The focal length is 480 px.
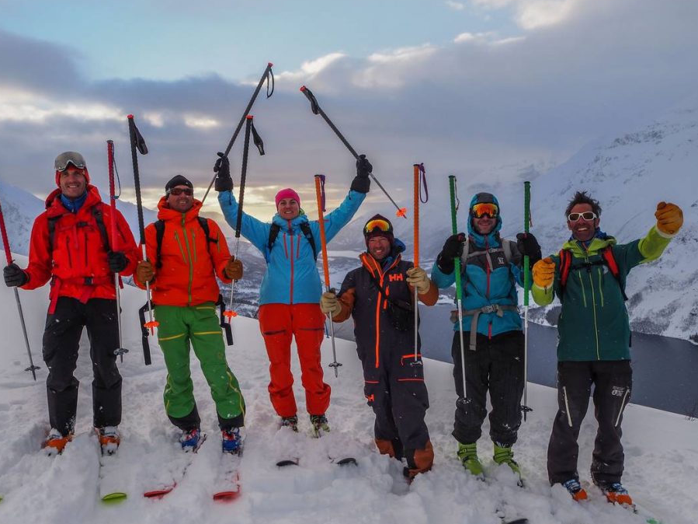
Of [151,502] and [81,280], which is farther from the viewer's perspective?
[81,280]

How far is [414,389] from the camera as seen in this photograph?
174 inches

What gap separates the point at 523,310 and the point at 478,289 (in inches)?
20.1

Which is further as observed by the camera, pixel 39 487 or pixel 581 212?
pixel 581 212

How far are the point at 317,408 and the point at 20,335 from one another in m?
5.56

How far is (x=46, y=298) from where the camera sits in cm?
980

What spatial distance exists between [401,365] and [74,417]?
3171 millimetres

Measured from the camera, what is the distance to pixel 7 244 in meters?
4.83

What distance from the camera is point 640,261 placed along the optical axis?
14.5ft

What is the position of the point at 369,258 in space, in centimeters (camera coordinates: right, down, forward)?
(20, -3, 474)

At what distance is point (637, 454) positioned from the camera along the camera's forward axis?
5.29 meters

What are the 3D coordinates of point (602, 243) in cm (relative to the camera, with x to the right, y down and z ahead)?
(229, -16, 440)

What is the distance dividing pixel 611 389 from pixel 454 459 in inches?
63.9

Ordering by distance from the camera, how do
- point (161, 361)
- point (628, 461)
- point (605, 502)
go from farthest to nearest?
point (161, 361), point (628, 461), point (605, 502)

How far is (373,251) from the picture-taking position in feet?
15.3

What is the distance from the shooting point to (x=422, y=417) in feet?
14.5

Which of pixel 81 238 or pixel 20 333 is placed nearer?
pixel 81 238

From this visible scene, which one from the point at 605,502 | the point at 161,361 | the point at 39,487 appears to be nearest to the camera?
the point at 39,487

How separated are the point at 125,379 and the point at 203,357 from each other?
274 centimetres

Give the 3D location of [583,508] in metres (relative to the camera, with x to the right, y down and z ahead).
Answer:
(1.96, 2.06, 4.04)

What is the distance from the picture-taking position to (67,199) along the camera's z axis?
4496mm

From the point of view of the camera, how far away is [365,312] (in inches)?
183

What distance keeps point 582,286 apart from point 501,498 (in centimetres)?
200
